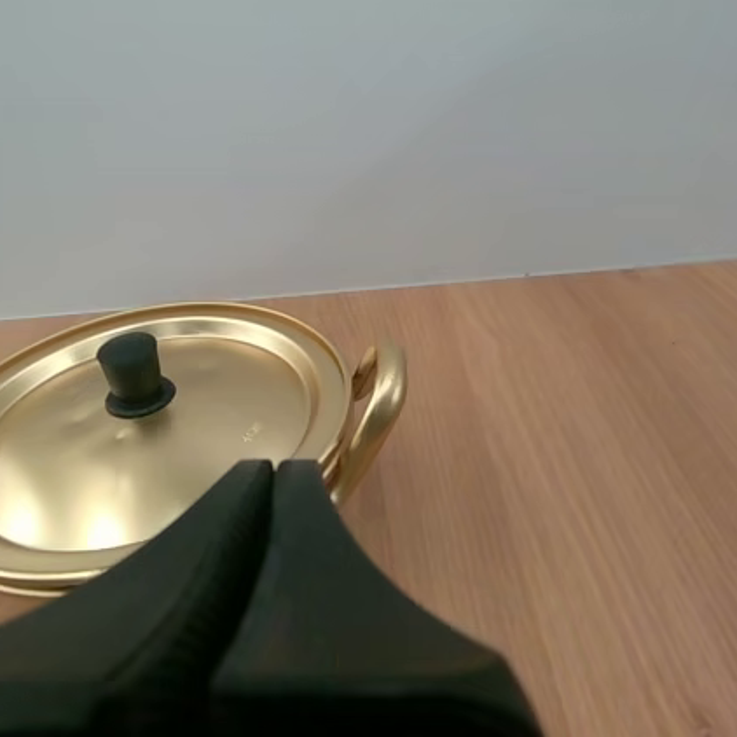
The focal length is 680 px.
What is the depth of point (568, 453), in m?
0.334
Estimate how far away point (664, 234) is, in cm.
48.9
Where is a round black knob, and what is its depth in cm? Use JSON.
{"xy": [142, 392], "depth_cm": 25.6}
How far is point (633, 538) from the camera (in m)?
0.284
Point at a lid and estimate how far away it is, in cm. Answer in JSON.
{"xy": [72, 449], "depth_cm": 25.5}
